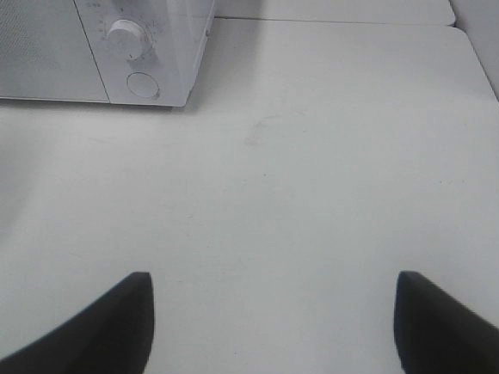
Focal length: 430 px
In camera coordinates, the microwave at <126, 52> has a depth of 18 inches.
The camera depth at the round button at <142, 85> is 20 inches.
A string stretched from the round button at <142, 85> to the microwave at <126, 52> would measure 2 inches.
